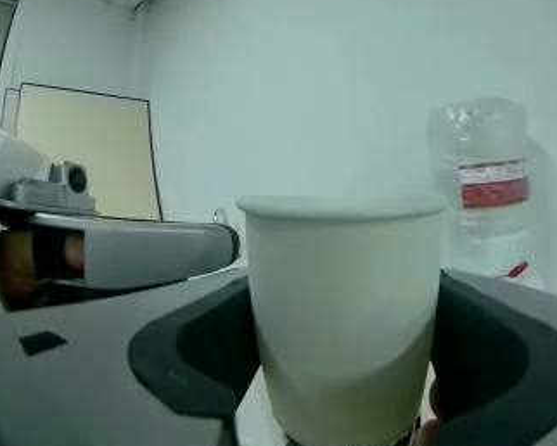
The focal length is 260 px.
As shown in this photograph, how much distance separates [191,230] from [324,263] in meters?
0.085

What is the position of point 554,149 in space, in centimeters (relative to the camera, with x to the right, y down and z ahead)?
(77.2, -14.8, 46.6)

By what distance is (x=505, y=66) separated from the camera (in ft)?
1.589

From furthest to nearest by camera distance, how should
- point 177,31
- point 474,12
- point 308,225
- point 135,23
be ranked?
point 135,23, point 177,31, point 474,12, point 308,225

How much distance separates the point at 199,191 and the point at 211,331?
4.985 feet

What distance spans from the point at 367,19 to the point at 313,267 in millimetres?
1030

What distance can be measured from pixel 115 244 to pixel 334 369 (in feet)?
0.331

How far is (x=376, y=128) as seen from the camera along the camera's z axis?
0.813m

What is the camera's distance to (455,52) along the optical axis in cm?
56.8

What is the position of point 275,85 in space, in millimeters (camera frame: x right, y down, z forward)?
(-33, -593, 1050)

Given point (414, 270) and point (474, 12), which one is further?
point (474, 12)

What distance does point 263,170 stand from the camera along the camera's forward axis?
1.189 metres

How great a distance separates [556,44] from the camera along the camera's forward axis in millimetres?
358

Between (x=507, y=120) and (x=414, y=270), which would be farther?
(x=507, y=120)

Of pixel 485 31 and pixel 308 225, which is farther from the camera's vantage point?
pixel 485 31

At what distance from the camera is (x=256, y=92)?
1.128 meters

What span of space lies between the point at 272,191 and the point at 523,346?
1.149 metres

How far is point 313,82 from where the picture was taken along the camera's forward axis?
928mm

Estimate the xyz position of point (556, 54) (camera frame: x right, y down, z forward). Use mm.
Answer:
(795, -432, 371)

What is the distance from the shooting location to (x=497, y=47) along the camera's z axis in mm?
480

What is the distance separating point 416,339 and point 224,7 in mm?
1690

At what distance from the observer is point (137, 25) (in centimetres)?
178.3

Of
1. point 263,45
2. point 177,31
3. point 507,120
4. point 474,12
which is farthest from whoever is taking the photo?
point 177,31
